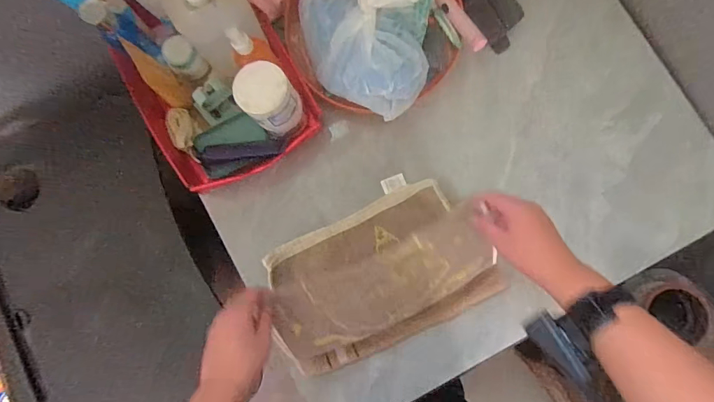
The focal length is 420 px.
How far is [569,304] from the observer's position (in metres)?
0.422

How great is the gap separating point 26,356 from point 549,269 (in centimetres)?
83.7

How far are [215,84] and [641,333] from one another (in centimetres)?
62.1

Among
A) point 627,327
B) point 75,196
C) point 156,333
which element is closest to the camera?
point 627,327

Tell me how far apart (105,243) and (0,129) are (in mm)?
273

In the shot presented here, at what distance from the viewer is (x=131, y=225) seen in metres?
0.878

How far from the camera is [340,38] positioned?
0.596 meters

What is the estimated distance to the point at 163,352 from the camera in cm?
92.5

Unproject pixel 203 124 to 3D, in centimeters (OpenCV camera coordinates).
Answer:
(-26.5, -13.2, 71.5)

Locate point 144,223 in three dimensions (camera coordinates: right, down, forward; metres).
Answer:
(-0.462, 0.048, 0.906)

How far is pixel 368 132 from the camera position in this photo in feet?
2.334

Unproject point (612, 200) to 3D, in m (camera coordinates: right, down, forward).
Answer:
(0.414, -0.001, 0.673)

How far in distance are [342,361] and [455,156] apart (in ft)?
1.263

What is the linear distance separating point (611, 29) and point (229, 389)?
31.43 inches

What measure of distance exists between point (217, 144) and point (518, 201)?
45.8cm

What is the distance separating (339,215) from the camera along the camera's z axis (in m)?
0.733

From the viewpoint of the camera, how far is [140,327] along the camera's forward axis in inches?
34.69

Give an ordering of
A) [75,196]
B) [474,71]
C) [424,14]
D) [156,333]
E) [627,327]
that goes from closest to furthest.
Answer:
[627,327]
[424,14]
[474,71]
[75,196]
[156,333]

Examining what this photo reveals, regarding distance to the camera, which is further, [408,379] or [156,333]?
[156,333]

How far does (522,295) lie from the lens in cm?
66.7

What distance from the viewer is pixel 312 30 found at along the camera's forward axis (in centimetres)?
63.6

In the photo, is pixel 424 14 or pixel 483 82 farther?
pixel 483 82

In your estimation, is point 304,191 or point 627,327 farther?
point 304,191
